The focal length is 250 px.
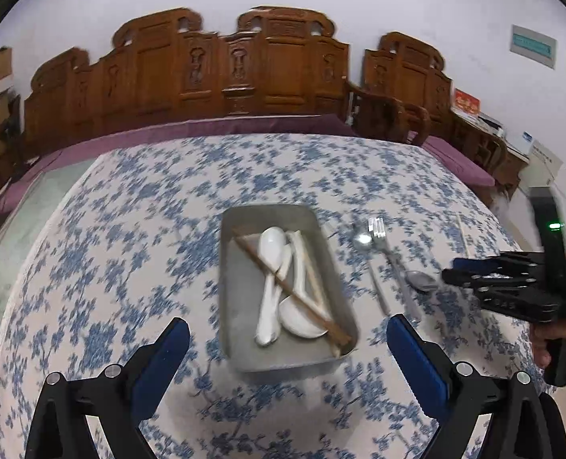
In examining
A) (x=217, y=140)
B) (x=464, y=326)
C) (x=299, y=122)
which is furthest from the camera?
(x=299, y=122)

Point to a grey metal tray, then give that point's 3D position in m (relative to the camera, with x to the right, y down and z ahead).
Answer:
[233, 297], at (-0.057, 0.078, 0.272)

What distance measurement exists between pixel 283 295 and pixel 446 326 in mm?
223

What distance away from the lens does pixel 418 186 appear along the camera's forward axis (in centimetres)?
52.3

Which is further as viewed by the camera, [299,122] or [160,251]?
[299,122]

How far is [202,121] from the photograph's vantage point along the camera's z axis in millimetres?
1081

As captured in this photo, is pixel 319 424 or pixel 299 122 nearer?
pixel 319 424

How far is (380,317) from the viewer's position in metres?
0.264

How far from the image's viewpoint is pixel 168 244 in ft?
1.077

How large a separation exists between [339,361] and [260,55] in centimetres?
135.1

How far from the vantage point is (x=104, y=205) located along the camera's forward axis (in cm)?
39.2

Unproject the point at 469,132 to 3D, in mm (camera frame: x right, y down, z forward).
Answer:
(1175, -651, 1142)

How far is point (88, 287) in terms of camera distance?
0.257 m

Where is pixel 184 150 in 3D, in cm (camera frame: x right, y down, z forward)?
(-25.0, -20.4, 56.7)

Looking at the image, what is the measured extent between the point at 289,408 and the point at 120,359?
187 mm

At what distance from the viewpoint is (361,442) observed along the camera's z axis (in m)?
0.156

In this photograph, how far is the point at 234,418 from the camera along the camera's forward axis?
0.172m

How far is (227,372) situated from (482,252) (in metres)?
0.493
